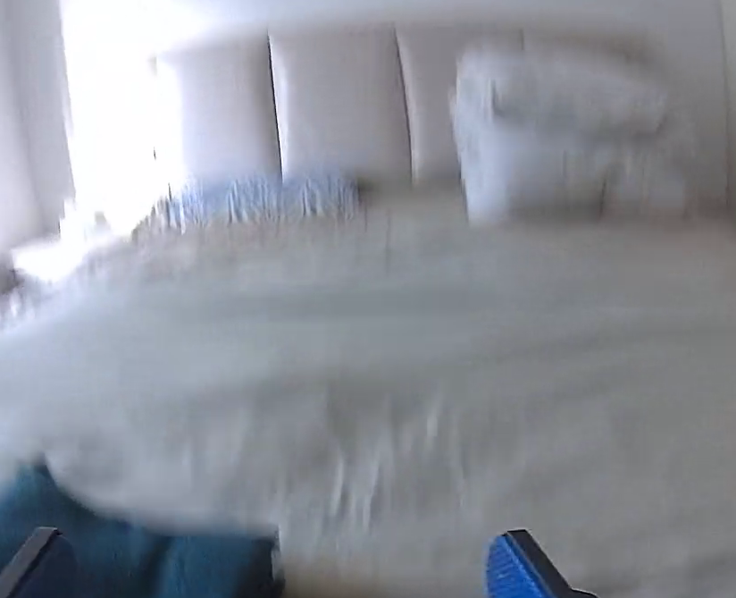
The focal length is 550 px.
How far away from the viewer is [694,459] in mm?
453

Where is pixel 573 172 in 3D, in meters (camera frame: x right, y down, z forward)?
(0.495, -0.310, 1.243)

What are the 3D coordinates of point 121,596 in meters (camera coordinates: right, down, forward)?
(-0.141, 0.171, 0.265)

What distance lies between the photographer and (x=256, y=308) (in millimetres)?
860

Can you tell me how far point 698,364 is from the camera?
0.646 meters

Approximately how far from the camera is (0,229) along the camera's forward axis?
228.3 cm

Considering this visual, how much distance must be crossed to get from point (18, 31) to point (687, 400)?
314.6cm

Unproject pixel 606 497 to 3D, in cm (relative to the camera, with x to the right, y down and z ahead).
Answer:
(20.4, 15.4, 40.9)

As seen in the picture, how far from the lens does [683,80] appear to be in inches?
86.20

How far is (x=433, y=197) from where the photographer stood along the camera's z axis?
193.5 centimetres

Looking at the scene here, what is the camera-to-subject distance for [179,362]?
67.3cm

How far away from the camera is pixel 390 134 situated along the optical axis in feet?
7.026

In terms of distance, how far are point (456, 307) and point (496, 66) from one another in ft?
2.606

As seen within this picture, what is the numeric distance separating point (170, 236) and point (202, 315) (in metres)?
0.763

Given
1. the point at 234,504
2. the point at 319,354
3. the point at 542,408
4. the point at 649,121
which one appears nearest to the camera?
the point at 234,504

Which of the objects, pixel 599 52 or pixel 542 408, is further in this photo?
pixel 599 52

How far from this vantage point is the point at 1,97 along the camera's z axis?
2.292 metres

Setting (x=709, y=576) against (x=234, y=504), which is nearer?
(x=709, y=576)

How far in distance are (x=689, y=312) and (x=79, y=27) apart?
275.2cm

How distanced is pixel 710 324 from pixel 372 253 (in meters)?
0.689

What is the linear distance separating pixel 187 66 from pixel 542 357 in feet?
6.585

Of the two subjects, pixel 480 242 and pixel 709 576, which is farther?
pixel 480 242

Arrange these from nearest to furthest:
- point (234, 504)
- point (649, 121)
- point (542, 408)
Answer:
1. point (234, 504)
2. point (542, 408)
3. point (649, 121)
